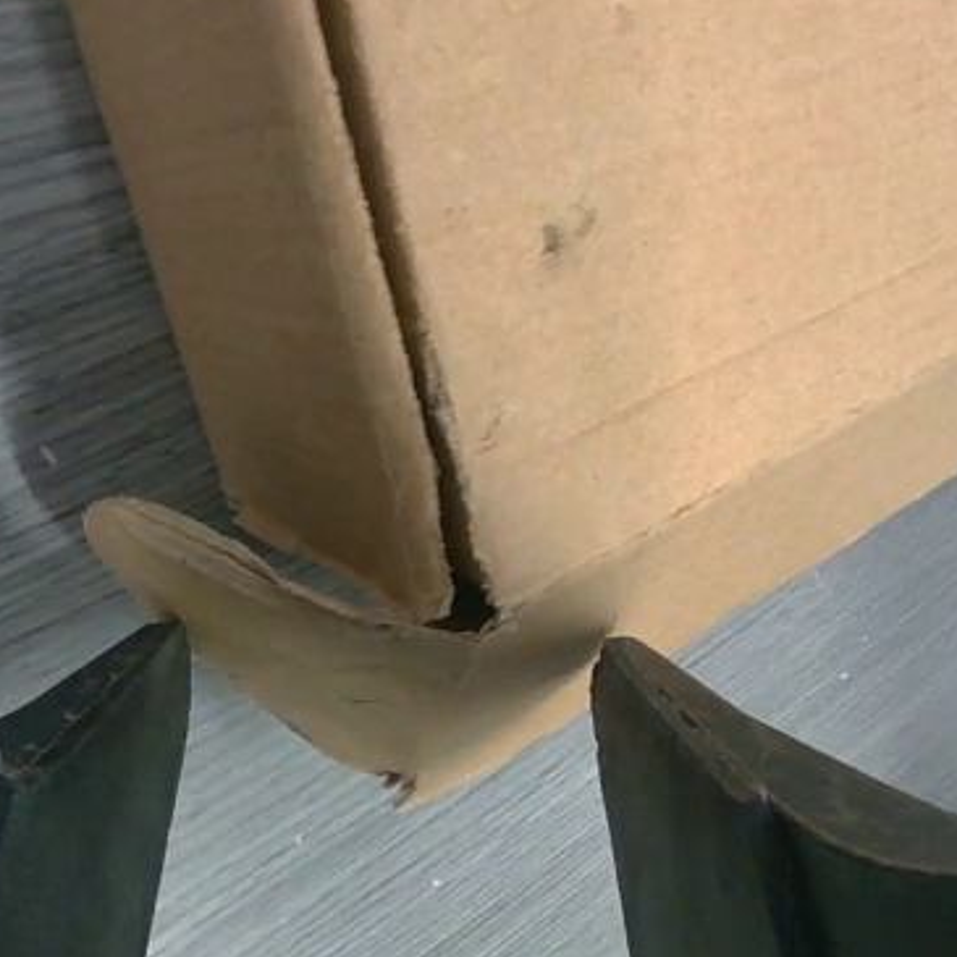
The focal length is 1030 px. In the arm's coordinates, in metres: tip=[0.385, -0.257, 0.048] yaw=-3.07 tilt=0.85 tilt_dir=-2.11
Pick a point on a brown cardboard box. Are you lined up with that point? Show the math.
Brown cardboard box: at (614, 239)
Where the gripper would land if it went straight down: (381, 643)
Offset right in the image ~ 0.008 m
Offset up in the image ~ 0.056 m
Image right, in the arm's axes = (cos(yaw), sin(yaw)) = (cos(-3.07), sin(-3.07)) = (-0.997, -0.072)
Image up, in the arm's axes = (-sin(yaw), cos(yaw)) = (0.072, -0.997)
Move = offset right * image right + offset up * image up = 0.008 * (-0.997, -0.072) + 0.056 * (0.072, -0.997) = (-0.004, -0.056) m
Target = tip + move = (0.385, -0.257) + (-0.004, -0.056) = (0.381, -0.313) m
Length of the move = sqrt((-0.004)**2 + (-0.056)**2) = 0.056 m
Lined up (within 0.02 m)? 0.056 >= 0.02, so no
